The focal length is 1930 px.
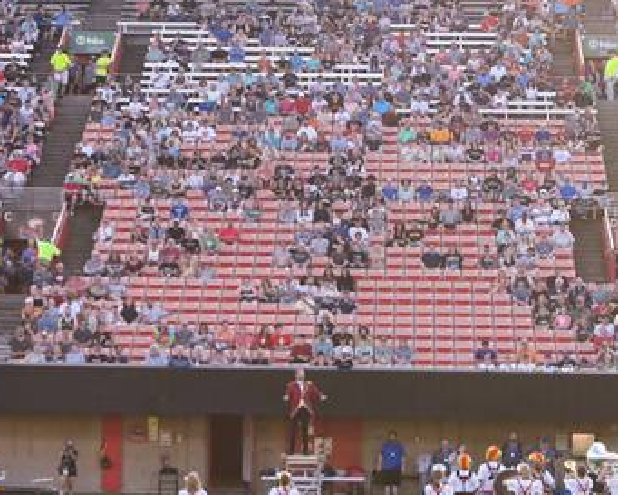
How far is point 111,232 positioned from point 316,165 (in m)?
5.55

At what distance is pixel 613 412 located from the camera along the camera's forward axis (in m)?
40.0

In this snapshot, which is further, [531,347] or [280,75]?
[280,75]

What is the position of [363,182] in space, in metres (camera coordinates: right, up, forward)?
(1.31, 1.57, 46.91)

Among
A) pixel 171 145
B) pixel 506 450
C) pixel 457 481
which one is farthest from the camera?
pixel 171 145

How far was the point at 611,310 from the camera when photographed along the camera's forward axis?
42364 mm

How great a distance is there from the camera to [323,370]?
40.4m

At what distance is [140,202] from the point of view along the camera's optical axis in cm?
4662

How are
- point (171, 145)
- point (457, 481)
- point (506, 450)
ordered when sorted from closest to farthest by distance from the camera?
point (457, 481)
point (506, 450)
point (171, 145)

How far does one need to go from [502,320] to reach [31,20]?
18.4m

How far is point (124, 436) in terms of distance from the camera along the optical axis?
41.8 metres

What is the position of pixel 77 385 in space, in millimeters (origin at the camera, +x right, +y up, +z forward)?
(-4895, -2902, 40582)

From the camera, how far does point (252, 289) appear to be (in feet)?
143

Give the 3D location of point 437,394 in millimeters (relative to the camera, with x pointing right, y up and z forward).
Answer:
(2693, -3068, 40280)

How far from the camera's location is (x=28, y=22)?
53963 mm

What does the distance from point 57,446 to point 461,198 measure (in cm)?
1163

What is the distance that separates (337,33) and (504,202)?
954cm

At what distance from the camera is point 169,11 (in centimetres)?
5534

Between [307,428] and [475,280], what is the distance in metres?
6.76

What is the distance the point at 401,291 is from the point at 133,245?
6.45 metres

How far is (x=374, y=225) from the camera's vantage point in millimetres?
45558

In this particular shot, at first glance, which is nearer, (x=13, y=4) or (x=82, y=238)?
(x=82, y=238)
